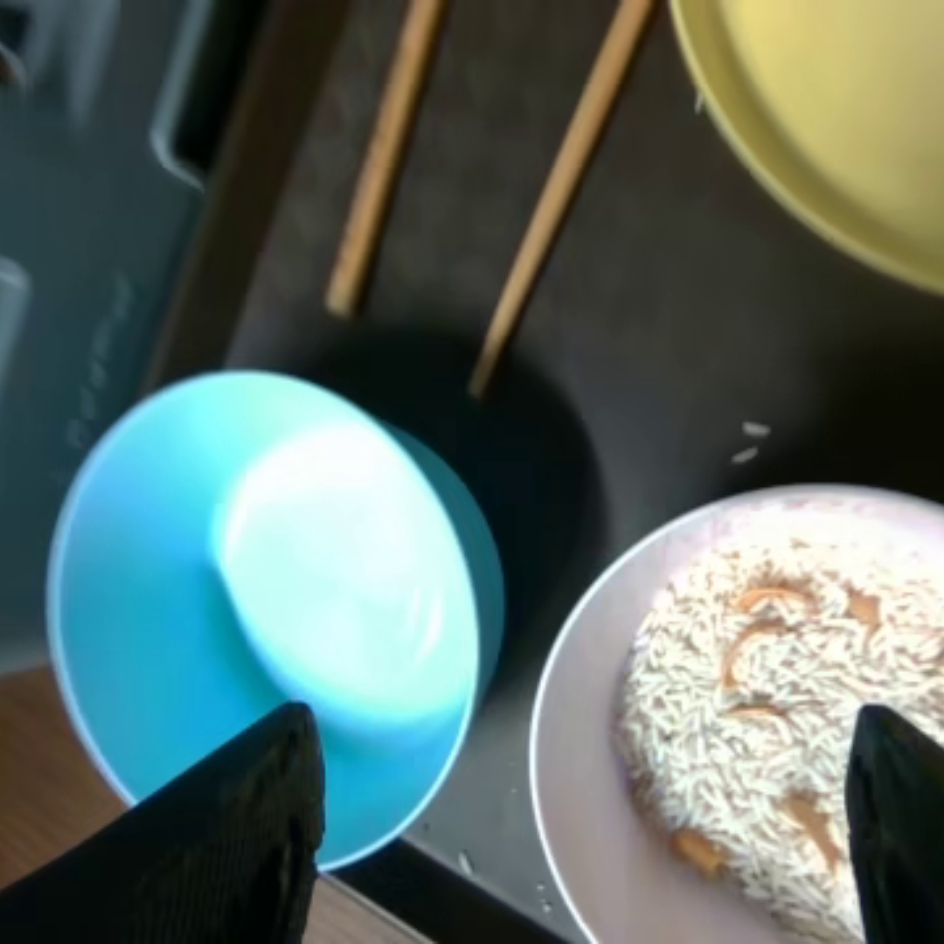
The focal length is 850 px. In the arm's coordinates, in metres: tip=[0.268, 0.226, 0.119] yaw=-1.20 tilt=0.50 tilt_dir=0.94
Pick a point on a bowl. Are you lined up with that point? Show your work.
Bowl: pixel (638, 895)
Spot straight below the gripper: (710, 608)
Gap right in the image ≈ -0.015 m
Gap up in the image ≈ -0.066 m
Image right, in the arm's axes = (cos(yaw), sin(yaw)) = (cos(-1.20), sin(-1.20)) = (0.362, -0.932)
Image up, in the arm's axes = (-sin(yaw), cos(yaw)) = (0.932, 0.362)
Move = gap right × image right + gap up × image up = -0.015 × (0.362, -0.932) + (-0.066) × (0.932, 0.362) = (-0.067, -0.010) m
Goal = tip + move = (0.268, 0.226) + (-0.067, -0.010) = (0.201, 0.216) m
Length of the move = √((-0.067)² + (-0.010)²) = 0.068 m
Lined up (within 0.02 m)? 0.068 ≥ 0.02, so no
